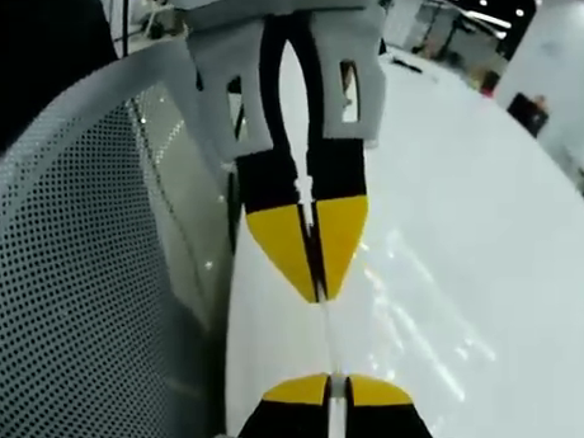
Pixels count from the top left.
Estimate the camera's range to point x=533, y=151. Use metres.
around 0.711 metres
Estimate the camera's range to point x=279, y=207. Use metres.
around 0.110 metres
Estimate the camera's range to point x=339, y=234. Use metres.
around 0.109 metres
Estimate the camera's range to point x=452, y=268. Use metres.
around 0.250 metres
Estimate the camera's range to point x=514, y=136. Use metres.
around 0.738 metres
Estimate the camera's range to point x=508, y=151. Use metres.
around 0.573 metres
